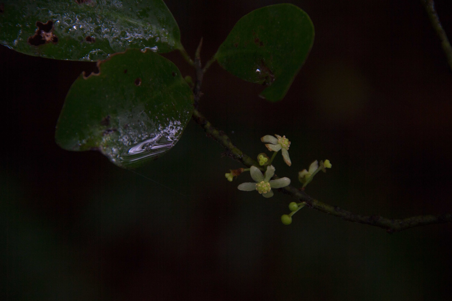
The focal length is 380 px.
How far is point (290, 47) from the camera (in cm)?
5.5
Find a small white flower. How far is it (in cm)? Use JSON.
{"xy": [264, 182], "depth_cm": 6.9}
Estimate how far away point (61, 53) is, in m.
0.059
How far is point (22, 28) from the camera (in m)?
0.057
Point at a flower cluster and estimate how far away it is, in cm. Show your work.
Location: (270, 172)
Endpoints: (224, 174), (329, 168)
Span in pixels = √((329 - 224)² + (174 - 168)²) = 105 px
True span ≈ 1.9 cm
Distance = focal length · true span / span in pixels = 380 · 1.9 / 105 = 6.9 cm
